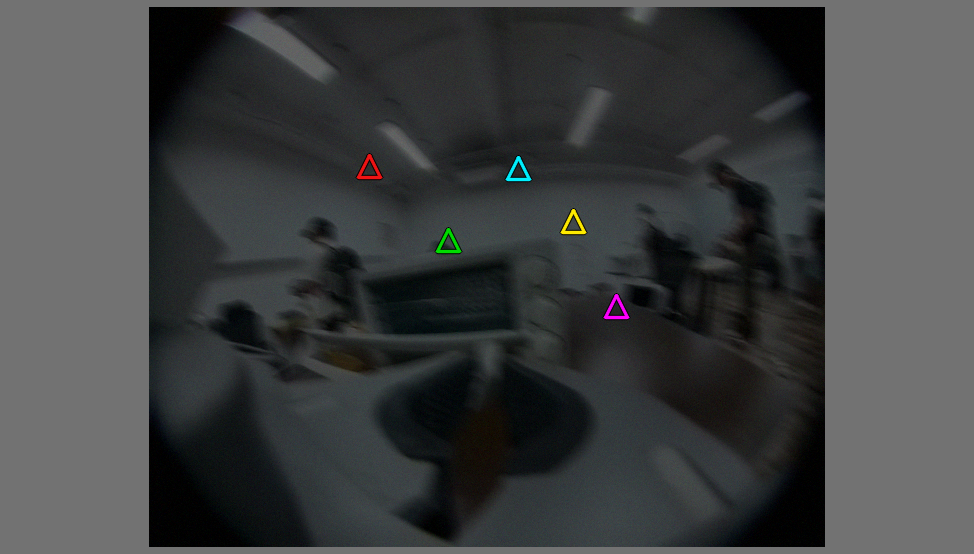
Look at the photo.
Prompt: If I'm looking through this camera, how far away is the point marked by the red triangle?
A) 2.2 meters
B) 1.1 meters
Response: A) 2.2 meters

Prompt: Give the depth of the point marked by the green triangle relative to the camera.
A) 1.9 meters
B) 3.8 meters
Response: B) 3.8 meters

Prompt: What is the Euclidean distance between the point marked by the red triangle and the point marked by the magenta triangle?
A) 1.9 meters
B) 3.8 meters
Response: B) 3.8 meters

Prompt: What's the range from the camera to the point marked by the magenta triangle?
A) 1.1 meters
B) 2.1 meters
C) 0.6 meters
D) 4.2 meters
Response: C) 0.6 meters

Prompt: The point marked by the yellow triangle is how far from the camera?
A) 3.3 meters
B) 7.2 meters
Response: A) 3.3 meters

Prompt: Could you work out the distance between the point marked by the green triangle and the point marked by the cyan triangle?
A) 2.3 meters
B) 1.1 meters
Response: A) 2.3 meters

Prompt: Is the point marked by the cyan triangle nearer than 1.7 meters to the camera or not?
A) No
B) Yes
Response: A) No

